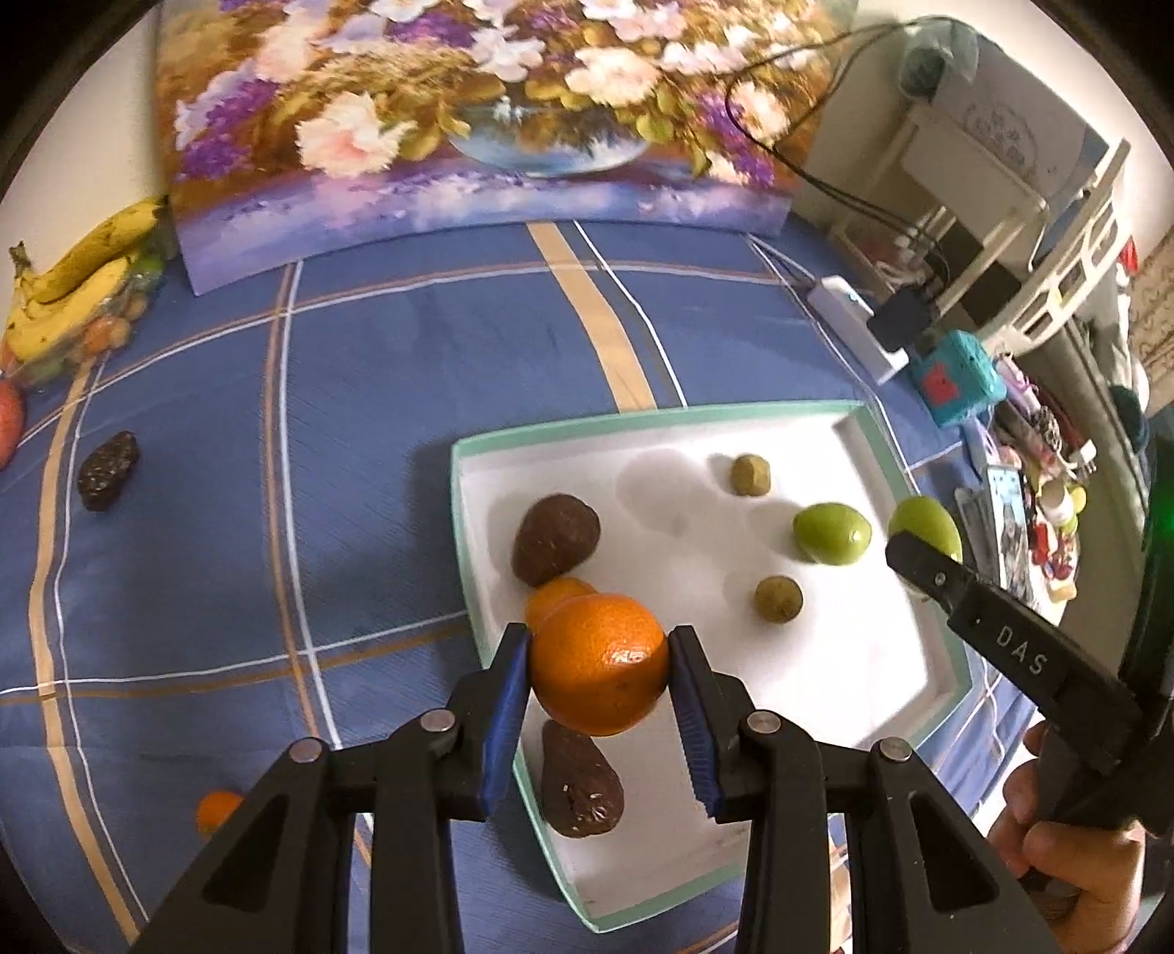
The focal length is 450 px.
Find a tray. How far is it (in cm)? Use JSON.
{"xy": [870, 664], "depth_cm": 23.4}
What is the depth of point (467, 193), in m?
0.275
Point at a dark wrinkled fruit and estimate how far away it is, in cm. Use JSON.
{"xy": [580, 787], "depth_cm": 15.5}
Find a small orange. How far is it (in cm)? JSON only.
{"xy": [601, 650], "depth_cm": 10.1}
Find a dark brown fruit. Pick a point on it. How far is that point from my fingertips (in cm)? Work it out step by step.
Where the fingertips would meet: pixel (592, 632), depth ≈ 13.1 cm
Dark brown fruit: pixel (556, 538), depth ≈ 19.1 cm
Ahead = object depth - fingertip depth = 19.1 - 13.1 = 6.0 cm
Right of the fingertips ≈ -1.5 cm
Down from the fingertips ≈ -2.5 cm
Total distance = sqrt(ahead^2 + right^2 + down^2) = sqrt(6.0^2 + (-1.5)^2 + (-2.5)^2) = 6.7 cm
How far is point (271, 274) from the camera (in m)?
0.242
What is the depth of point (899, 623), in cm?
25.2
